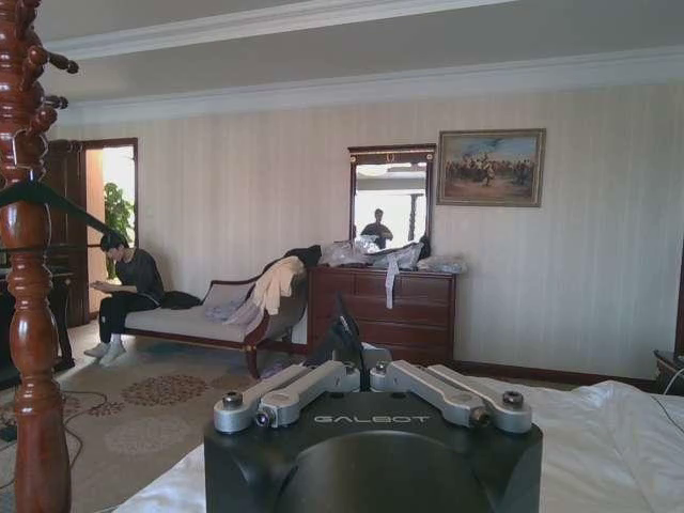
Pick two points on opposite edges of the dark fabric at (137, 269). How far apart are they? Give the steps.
True size ≈ 40.8 cm
Opposite edges: (121, 260), (161, 283)
Size in the image = √((161 - 121)² + (283 - 260)²) = 46 px
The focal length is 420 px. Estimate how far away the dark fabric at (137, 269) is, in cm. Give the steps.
Distance from the camera = focal length × true size / size in the image = 420 × 40.8 / 46 = 372.5 cm
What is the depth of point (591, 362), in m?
3.278
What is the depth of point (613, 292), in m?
3.197
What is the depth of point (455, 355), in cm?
360.2
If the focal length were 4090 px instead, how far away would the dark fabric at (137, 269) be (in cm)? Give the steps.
Distance from the camera = focal length × true size / size in the image = 4090 × 40.8 / 46 = 3627.7 cm
